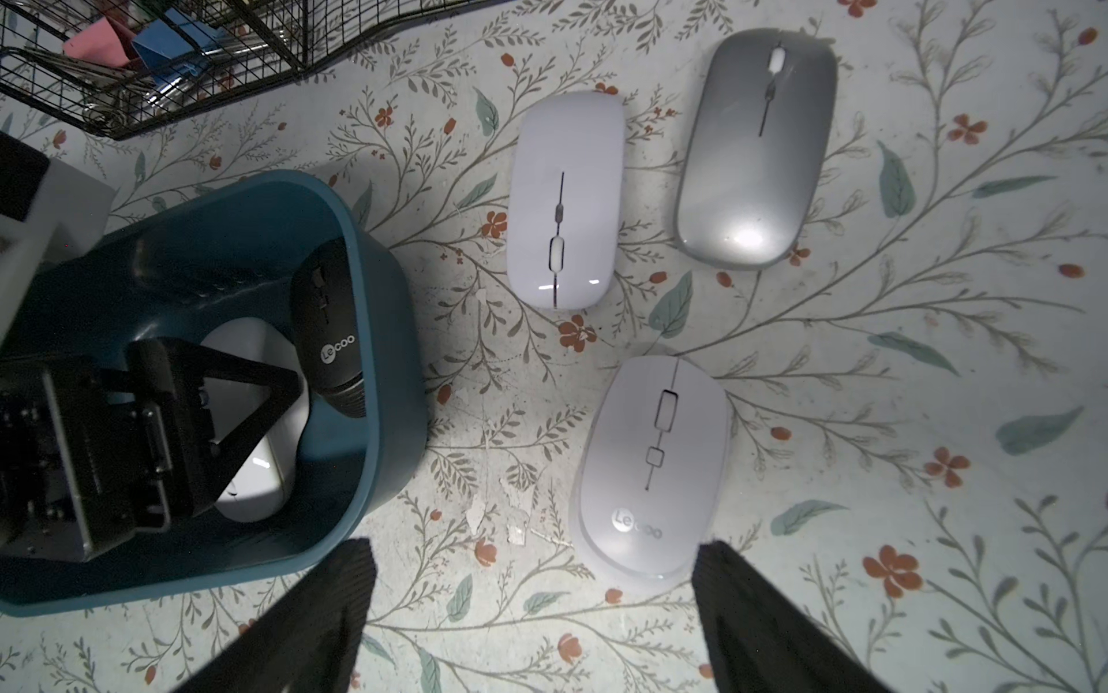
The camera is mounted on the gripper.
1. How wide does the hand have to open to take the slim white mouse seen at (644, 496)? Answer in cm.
5.6 centimeters
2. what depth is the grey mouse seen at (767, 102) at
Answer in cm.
17.5 centimeters
